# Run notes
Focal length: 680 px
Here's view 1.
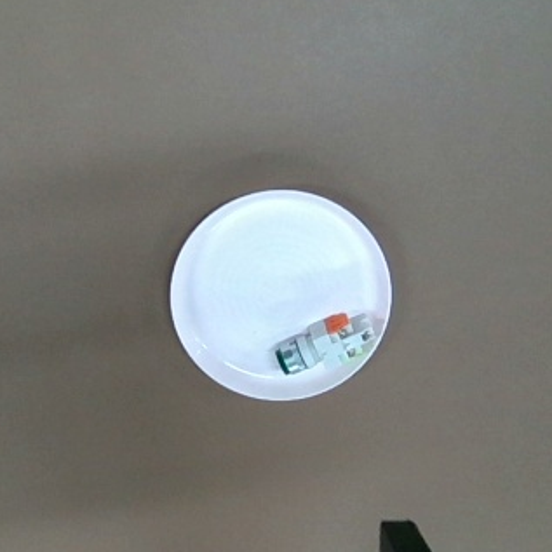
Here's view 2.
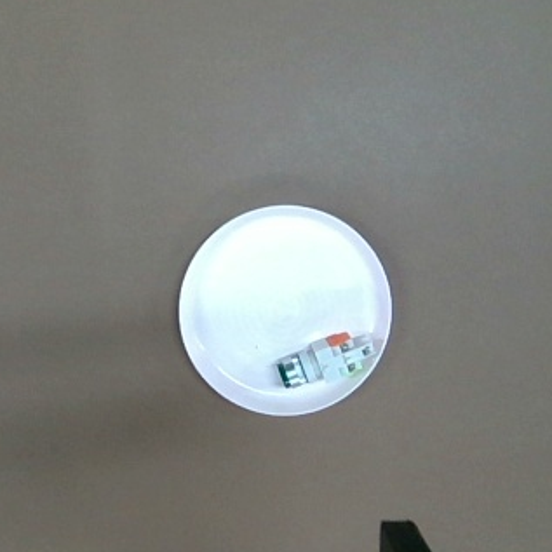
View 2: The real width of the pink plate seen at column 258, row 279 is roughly 19 centimeters.
